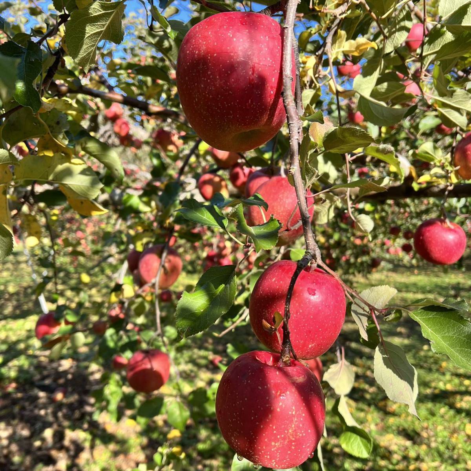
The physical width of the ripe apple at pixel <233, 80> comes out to 3 inches.
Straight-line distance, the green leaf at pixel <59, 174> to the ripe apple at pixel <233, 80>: 6 inches.
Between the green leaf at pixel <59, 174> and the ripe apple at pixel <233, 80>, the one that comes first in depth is the ripe apple.
